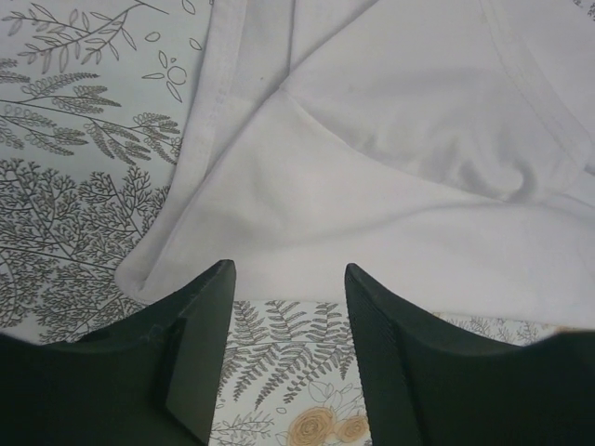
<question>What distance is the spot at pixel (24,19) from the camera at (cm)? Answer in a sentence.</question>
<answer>The spot at pixel (24,19) is at a depth of 13.9 cm.</answer>
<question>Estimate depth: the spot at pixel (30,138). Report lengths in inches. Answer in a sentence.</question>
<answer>Along the camera's viewing axis, the spot at pixel (30,138) is 5.9 in out.</answer>
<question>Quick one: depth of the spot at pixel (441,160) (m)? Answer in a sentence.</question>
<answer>The depth of the spot at pixel (441,160) is 0.238 m.</answer>
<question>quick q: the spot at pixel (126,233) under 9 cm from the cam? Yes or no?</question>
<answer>No.</answer>
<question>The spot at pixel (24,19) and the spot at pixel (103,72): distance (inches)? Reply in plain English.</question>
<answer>Straight-line distance, the spot at pixel (24,19) to the spot at pixel (103,72): 1.2 in.</answer>
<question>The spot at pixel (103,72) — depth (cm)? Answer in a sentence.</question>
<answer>The spot at pixel (103,72) has a depth from the camera of 15.4 cm.</answer>
